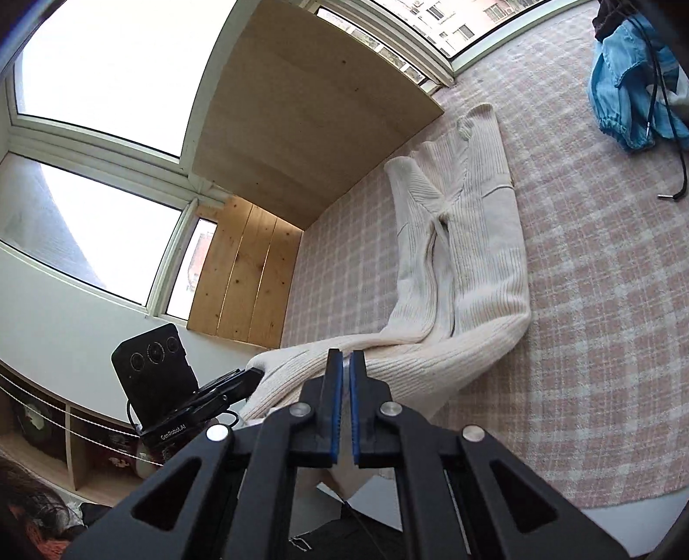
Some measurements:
**Question:** From this vantage point, how far off is the surface at column 494, row 177, in inches? Roughly is fine. Number only.
**Answer:** 11

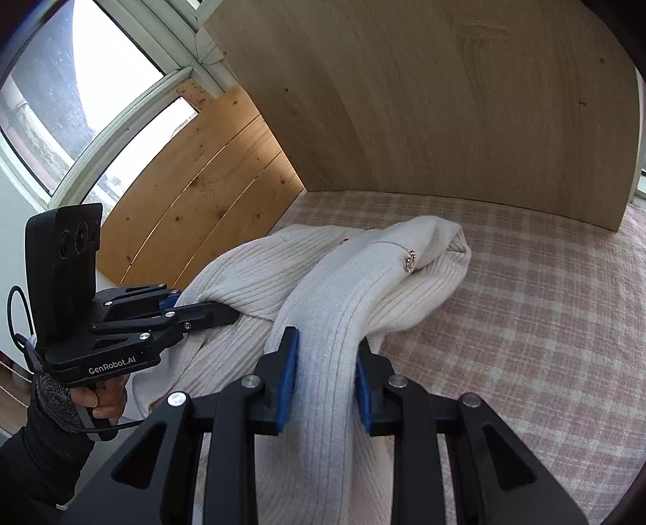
**Question:** From this vantage point, how far off is the surface at column 294, row 121, in inches? Roughly is fine. Number only.
**Answer:** 13

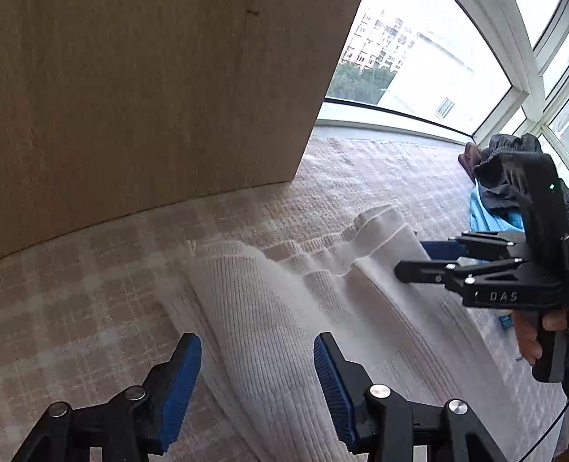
**Question:** From this vantage point, how far off is the surface at column 359, row 442, in inches? Roughly is fine. Number only.
**Answer:** 2

